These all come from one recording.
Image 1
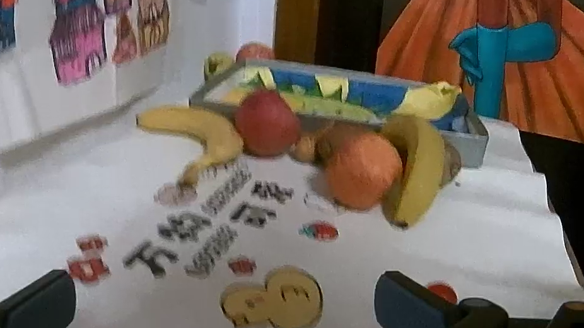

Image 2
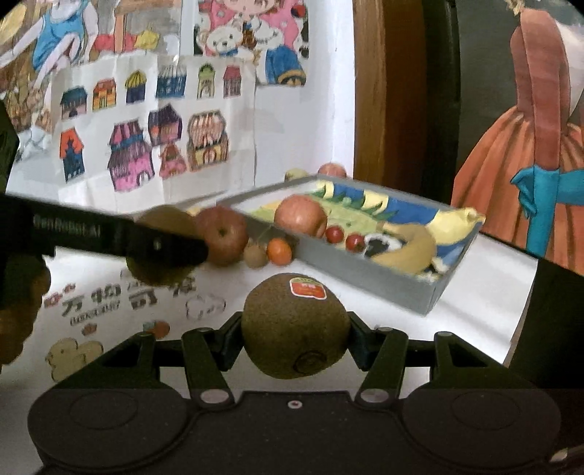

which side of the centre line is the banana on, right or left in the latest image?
Right
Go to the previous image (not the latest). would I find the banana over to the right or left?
Left
